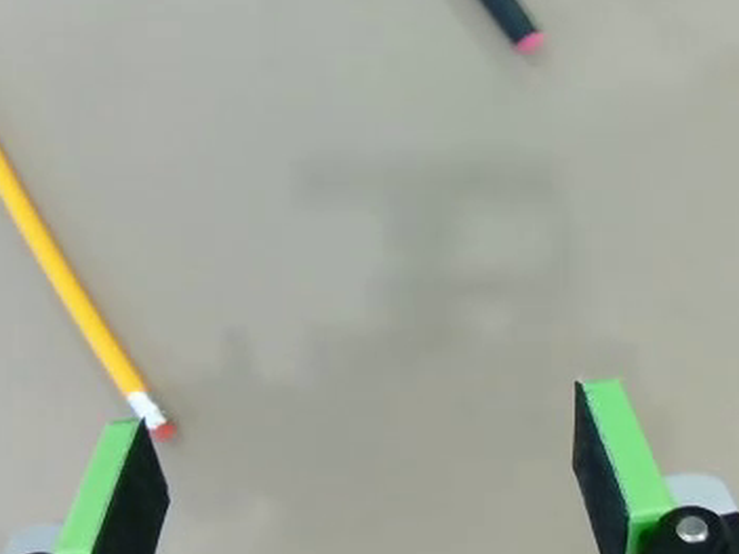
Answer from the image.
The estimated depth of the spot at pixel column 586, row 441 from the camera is 13 cm.
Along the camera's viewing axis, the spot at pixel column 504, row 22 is 23 cm out.
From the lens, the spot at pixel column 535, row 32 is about 23 cm away.
